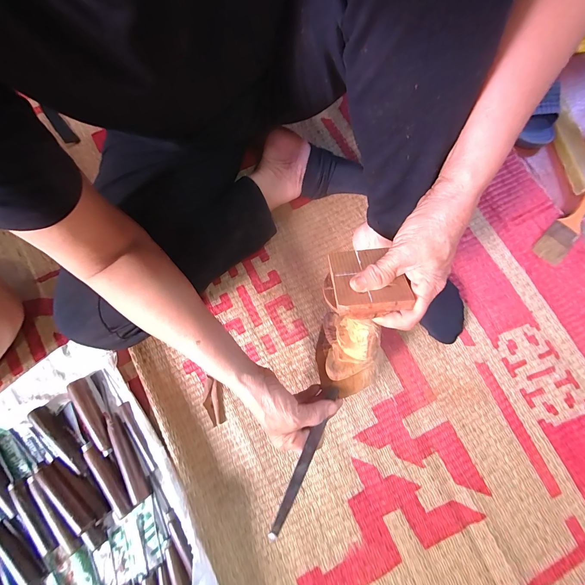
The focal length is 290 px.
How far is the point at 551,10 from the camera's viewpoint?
19.2 cm

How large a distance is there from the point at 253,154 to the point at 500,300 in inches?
18.44

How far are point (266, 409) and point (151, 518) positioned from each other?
249 mm

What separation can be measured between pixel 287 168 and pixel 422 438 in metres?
0.45

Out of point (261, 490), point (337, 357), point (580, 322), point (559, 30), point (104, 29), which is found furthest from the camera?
point (580, 322)

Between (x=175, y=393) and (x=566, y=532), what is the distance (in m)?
0.57

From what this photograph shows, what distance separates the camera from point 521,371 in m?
0.43

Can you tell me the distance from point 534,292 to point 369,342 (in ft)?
1.09

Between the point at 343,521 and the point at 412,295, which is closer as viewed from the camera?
the point at 412,295

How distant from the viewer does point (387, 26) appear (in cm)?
17.1

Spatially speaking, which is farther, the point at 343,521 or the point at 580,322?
the point at 580,322

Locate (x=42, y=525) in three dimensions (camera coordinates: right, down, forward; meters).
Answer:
(-0.325, 0.303, 0.380)

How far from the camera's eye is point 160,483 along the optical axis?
40.4 cm

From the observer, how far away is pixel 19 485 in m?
0.39

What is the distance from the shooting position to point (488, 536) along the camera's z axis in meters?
0.39

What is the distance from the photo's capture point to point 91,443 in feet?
1.34

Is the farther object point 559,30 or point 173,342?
point 173,342

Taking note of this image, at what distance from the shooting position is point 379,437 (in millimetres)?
424

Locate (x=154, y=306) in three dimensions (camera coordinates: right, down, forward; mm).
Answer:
(-147, 14, 311)

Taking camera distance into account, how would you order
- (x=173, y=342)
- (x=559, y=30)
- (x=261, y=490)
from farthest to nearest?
(x=261, y=490)
(x=173, y=342)
(x=559, y=30)

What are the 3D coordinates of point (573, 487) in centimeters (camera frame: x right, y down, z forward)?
(38.6, 26.9, 40.2)

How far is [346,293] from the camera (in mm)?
279

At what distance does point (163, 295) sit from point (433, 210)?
27.7 centimetres
